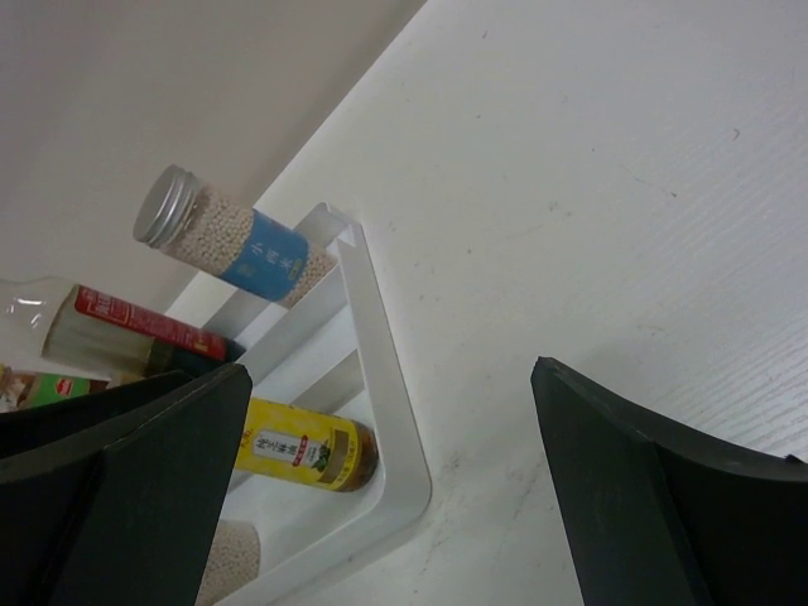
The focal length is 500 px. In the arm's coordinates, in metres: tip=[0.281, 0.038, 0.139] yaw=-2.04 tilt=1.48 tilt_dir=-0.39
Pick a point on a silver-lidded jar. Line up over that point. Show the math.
Silver-lidded jar: at (190, 220)
Going straight down, the gripper lands at: (586, 455)
Error right in the picture ≈ -0.170 m
Error up in the picture ≈ 0.161 m
Picture right, in the arm's axes = (cos(yaw), sin(yaw)) = (cos(-2.04), sin(-2.04)) = (-0.452, -0.892)
Picture up, in the arm's axes = (-sin(yaw), cos(yaw)) = (0.892, -0.452)
Move = error right * picture right + error up * picture up = -0.170 * (-0.452, -0.892) + 0.161 * (0.892, -0.452) = (0.220, 0.079) m
Goal = tip + move = (0.281, 0.038) + (0.220, 0.079) = (0.501, 0.117) m
Distance to move = sqrt(0.220^2 + 0.079^2) = 0.234 m
Already lined up (within 0.02 m)? 0.234 >= 0.02, so no
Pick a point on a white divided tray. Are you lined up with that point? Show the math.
White divided tray: at (321, 356)
Going straight down, the gripper lands at: (586, 455)
Error right in the picture ≈ -0.196 m
Error up in the picture ≈ 0.118 m
Picture right, in the arm's axes = (cos(yaw), sin(yaw)) = (cos(-2.04), sin(-2.04)) = (-0.452, -0.892)
Picture up, in the arm's axes = (-sin(yaw), cos(yaw)) = (0.892, -0.452)
Move = error right * picture right + error up * picture up = -0.196 * (-0.452, -0.892) + 0.118 * (0.892, -0.452) = (0.194, 0.121) m
Goal = tip + move = (0.281, 0.038) + (0.194, 0.121) = (0.475, 0.159) m
Distance to move = sqrt(0.194^2 + 0.121^2) = 0.229 m
Lined up (within 0.02 m)? 0.229 >= 0.02, so no
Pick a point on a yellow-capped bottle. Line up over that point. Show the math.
Yellow-capped bottle: at (296, 445)
Going straight down, the gripper lands at: (586, 455)
Error right in the picture ≈ -0.137 m
Error up in the picture ≈ 0.022 m
Picture right, in the arm's axes = (cos(yaw), sin(yaw)) = (cos(-2.04), sin(-2.04)) = (-0.452, -0.892)
Picture up, in the arm's axes = (-sin(yaw), cos(yaw)) = (0.892, -0.452)
Move = error right * picture right + error up * picture up = -0.137 * (-0.452, -0.892) + 0.022 * (0.892, -0.452) = (0.082, 0.112) m
Goal = tip + move = (0.281, 0.038) + (0.082, 0.112) = (0.363, 0.150) m
Distance to move = sqrt(0.082^2 + 0.112^2) = 0.139 m
Already lined up (within 0.02 m)? 0.139 >= 0.02, so no
